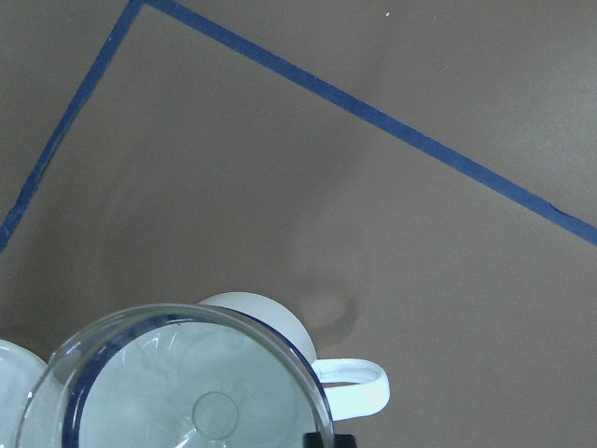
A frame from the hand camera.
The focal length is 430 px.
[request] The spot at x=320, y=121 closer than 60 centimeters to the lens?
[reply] Yes.
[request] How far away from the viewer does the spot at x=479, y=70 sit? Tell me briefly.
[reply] Approximately 27.1 centimeters.
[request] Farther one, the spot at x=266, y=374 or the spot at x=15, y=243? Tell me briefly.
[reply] I think the spot at x=15, y=243.
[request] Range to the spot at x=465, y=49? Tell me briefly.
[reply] The depth is 27.2 centimeters.
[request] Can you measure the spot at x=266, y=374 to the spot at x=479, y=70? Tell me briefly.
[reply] Around 22.2 centimeters, point to point.
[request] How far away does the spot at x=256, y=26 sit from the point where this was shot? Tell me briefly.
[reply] I'd estimate 27.9 centimeters.
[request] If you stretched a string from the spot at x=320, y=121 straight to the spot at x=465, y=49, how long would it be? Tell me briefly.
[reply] The distance is about 10.2 centimeters.
